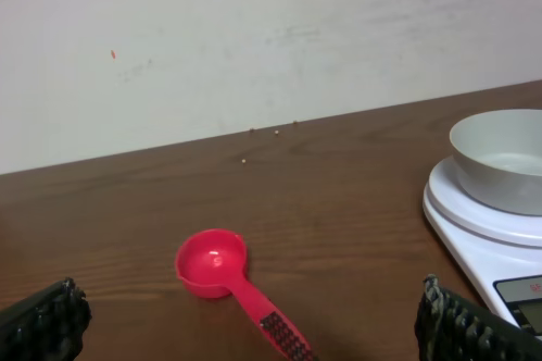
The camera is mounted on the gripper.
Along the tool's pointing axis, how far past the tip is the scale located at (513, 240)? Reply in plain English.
Along where the gripper points, the separation between its tips and the scale located at (513, 240) is 15.1 centimetres.
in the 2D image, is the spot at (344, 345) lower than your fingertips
Yes.
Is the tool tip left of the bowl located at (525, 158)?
Yes
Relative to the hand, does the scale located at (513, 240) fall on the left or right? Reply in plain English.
The lateral correction needed for the scale located at (513, 240) is to the right.
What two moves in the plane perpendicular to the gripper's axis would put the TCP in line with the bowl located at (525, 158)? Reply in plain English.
The alignment correction needed for the bowl located at (525, 158) in the tool frame is 25.9 centimetres to the right and 5.5 centimetres down.
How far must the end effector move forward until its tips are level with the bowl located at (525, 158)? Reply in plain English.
The approach-axis offset between the TCP and the bowl located at (525, 158) is 24.0 centimetres.
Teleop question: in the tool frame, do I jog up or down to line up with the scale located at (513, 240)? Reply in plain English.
In the end effector's frame, pointing straight at the scale located at (513, 240) requires the gripper to move down.
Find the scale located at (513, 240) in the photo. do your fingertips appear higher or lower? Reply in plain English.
In the photo, the fingertips appear lower than the scale located at (513, 240).
